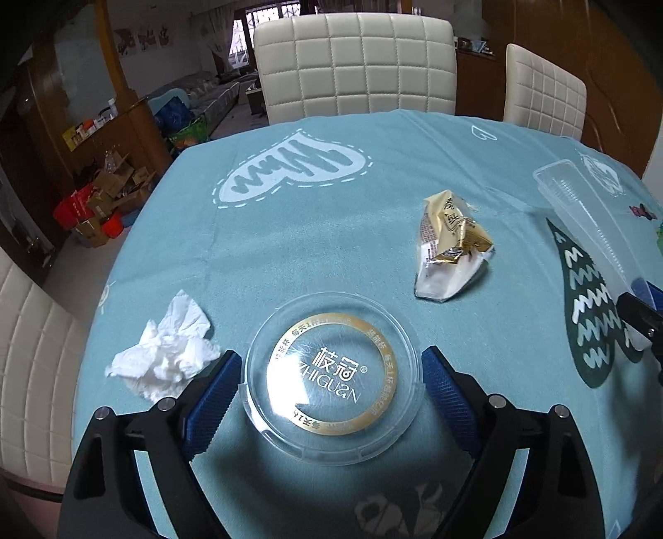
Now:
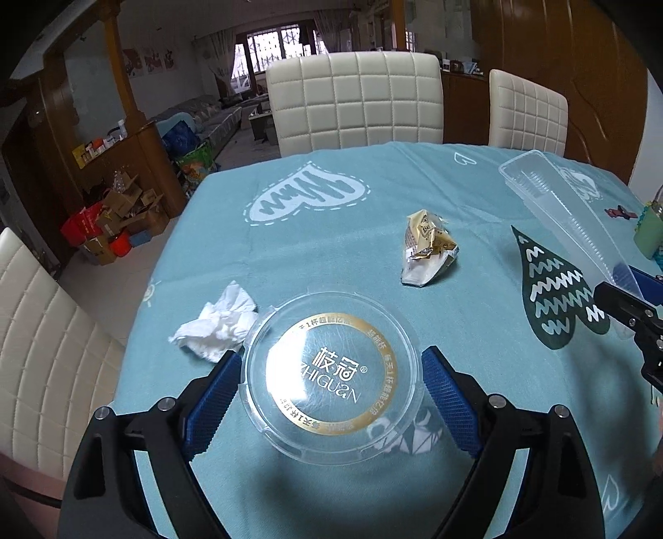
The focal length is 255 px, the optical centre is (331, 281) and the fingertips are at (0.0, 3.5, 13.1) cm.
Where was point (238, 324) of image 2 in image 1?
[184, 355]
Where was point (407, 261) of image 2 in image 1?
[423, 263]
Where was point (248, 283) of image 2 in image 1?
[206, 289]
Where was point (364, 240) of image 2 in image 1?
[364, 228]
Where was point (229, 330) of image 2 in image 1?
[171, 364]
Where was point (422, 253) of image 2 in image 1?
[446, 256]
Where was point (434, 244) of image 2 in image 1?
[464, 241]
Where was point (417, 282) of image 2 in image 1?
[437, 296]
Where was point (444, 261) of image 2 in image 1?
[477, 268]
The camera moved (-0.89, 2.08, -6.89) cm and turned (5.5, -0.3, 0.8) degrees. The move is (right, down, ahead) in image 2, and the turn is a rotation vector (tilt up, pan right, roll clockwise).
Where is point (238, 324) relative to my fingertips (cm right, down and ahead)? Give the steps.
Same point in image 1: (184, 355)
Lens distortion: too large to triangulate
Depth by eye: about 18.6 cm
Right of the camera: about -7.2 cm
Down from the camera: about 3.3 cm
From the fingertips = (right, down, depth) - fingertips = (-7.2, 3.3, 18.6) - (0.0, 3.5, 13.1) = (-7.2, -0.2, 5.5) cm
Is that point where the fingertips would close? no
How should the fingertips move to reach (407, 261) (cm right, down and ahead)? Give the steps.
Same point in image 1: (423, 263)
Lens distortion: small
With the camera's turn undone = (423, 263) rotated by (-5.5, 0.3, -0.8) degrees = (424, 286)
Parallax in y = 286 - 261 = 25 px
Pixels from centre = 286 - 281 = 5 px
Depth = (focal length * move down - pixels from centre * move ahead) / parallax = (255 * 2.08 - 5 * (-6.89)) / 25 = (530.4 - (-34.45)) / 25 = 564.85 / 25 = 22.6 cm
Right of the camera: about 6.9 cm
Down from the camera: about -1.9 cm
From the fingertips = (right, down, depth) - fingertips = (6.9, -1.9, 22.6) - (0.0, 3.5, 13.1) = (6.9, -5.4, 9.5) cm
Is that point where the fingertips would close? no
